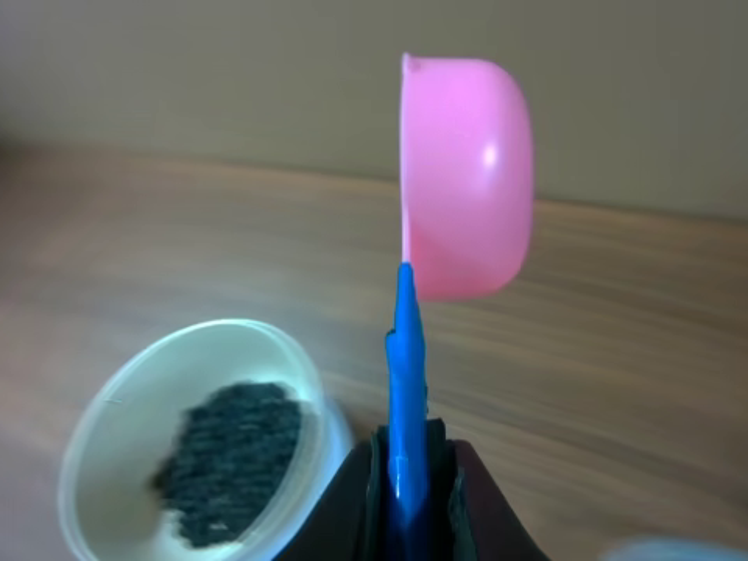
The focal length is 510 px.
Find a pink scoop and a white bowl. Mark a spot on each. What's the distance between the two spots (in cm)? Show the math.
Pink scoop: pixel (468, 181), depth ≈ 12.5 cm
White bowl: pixel (222, 352), depth ≈ 37.8 cm
Gap in the image plane ≈ 17.7 cm
Depth gap = 37.8 - 12.5 = 25.3 cm
Distance = √(gap in the image plane² + depth gap²) = √(17.7² + 25.3²) = 30.9 cm
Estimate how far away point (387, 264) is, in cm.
49.5
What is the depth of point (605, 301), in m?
0.422
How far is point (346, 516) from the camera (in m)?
0.065
